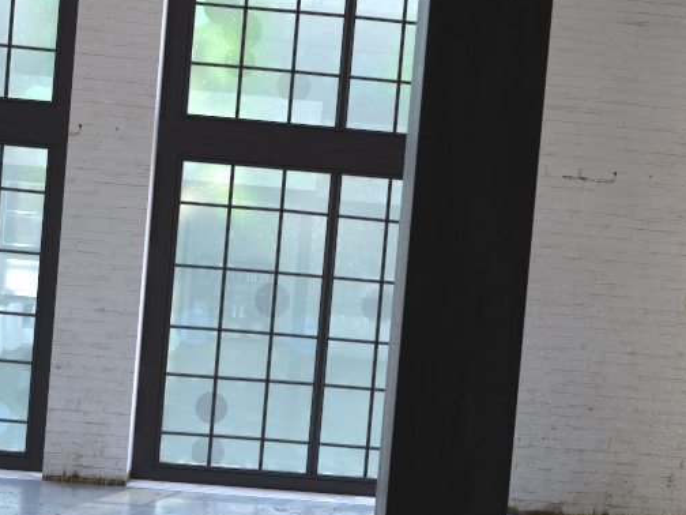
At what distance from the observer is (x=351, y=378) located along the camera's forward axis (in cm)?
836

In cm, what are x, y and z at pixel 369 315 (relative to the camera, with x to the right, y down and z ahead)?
(18, 40, 836)

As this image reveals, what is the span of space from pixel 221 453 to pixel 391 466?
22.7ft

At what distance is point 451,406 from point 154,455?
6.93 m

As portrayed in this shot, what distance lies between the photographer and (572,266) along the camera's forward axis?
8.10 meters

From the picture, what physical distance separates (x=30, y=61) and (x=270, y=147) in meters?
1.72

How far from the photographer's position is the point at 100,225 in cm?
795

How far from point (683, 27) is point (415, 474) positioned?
716 centimetres

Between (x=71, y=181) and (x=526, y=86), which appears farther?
(x=71, y=181)

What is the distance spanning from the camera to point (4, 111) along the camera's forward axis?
8170 millimetres

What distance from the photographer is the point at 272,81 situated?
8313mm

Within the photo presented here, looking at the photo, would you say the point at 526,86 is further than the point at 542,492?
No

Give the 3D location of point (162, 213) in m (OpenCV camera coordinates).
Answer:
(-1.23, -0.30, 8.22)

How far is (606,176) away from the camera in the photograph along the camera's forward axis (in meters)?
8.10

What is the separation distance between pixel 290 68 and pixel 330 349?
6.39 feet

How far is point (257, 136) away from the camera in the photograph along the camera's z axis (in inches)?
325

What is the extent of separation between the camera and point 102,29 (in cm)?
794

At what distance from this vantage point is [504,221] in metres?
1.55

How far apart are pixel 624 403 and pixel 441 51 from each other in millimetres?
6923

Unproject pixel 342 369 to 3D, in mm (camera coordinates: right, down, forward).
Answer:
(-5, 780, 8355)
